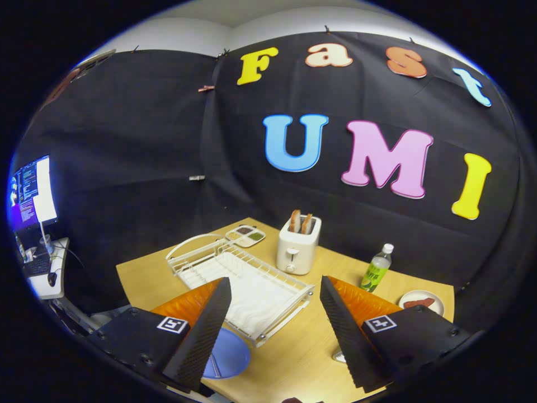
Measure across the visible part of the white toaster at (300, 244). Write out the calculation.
Real span ~ 11.7 cm
Opposite edges: (278, 240), (315, 247)
Span in pixels = sqrt((315 - 278)**2 + (247 - 240)**2) = 38 px
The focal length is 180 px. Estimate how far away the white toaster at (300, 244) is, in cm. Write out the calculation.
Depth = focal length * real span / span in pixels = 180 * 11.7 / 38 = 55.4 cm
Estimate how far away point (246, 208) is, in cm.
107.1
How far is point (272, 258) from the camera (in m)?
0.683
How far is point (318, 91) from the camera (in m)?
0.620
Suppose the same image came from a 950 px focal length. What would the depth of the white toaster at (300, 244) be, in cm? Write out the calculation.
Depth = focal length * real span / span in pixels = 950 * 11.7 / 38 = 292.5 cm
